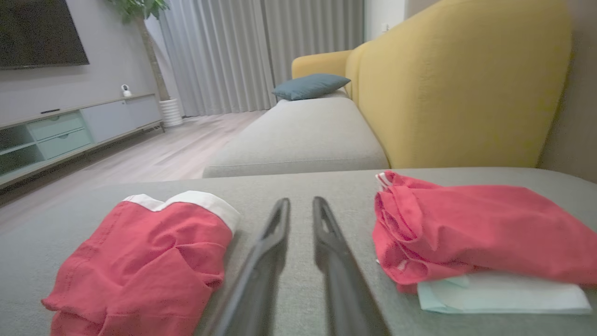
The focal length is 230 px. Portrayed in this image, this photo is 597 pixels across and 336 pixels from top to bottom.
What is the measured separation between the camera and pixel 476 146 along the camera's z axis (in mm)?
501

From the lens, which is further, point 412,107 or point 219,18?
point 219,18

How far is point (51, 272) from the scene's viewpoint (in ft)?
0.894

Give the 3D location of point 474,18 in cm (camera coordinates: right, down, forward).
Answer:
(32.8, -31.2, 40.8)

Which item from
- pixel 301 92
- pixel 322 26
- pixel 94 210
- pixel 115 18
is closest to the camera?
pixel 94 210

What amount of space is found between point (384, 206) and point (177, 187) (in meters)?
0.417

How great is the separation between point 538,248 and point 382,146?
57.8 cm

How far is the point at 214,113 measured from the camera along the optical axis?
397.1cm

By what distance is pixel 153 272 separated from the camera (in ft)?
0.615

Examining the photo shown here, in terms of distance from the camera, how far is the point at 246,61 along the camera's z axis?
3545mm

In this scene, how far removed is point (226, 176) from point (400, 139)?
1.611 feet

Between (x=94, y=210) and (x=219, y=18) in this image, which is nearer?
(x=94, y=210)

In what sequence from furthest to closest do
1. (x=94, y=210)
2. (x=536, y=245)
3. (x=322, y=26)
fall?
(x=322, y=26) > (x=94, y=210) > (x=536, y=245)

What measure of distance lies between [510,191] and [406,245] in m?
0.171

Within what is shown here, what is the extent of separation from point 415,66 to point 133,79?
353.1 centimetres

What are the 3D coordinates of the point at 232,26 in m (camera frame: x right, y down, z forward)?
(-0.989, -2.373, 3.345)

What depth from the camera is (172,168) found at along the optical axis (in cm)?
170.5

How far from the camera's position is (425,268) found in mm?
179

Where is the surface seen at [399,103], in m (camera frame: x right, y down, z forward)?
(0.252, -0.208, 0.569)

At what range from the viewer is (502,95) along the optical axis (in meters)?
0.446

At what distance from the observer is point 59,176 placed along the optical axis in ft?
6.051

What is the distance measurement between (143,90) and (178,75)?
0.912m

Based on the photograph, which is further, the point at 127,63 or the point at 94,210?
the point at 127,63
